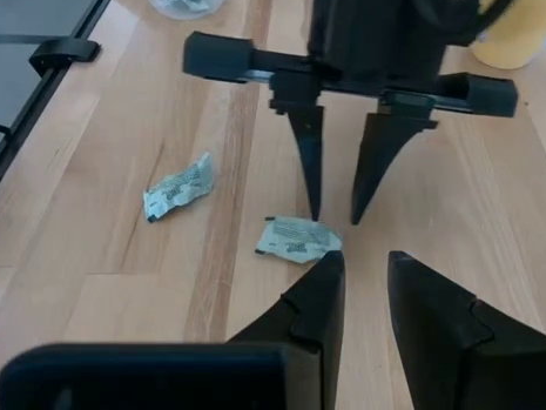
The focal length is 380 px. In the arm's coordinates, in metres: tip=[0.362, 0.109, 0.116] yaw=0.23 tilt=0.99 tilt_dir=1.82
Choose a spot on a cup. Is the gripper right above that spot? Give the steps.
Cup: at (527, 29)
Spot straight below the gripper: (353, 367)
Gap right in the picture ≈ 0.154 m
Gap up in the picture ≈ 0.255 m
Picture right, in the arm's axes = (cos(yaw), sin(yaw)) = (cos(0.23), sin(0.23)) = (0.974, 0.228)
Picture up, in the arm's axes = (-sin(yaw), cos(yaw)) = (-0.228, 0.974)
Move = gap right · picture right + gap up · picture up = 0.154 · (0.974, 0.228) + 0.255 · (-0.228, 0.974) = (0.092, 0.283) m
New position = tip + move = (0.362, 0.109) + (0.092, 0.283) = (0.454, 0.392) m
Length of the move = √(0.092² + 0.283²) = 0.298 m
Lined up (within 0.02 m)? 0.298 ≥ 0.02, so no
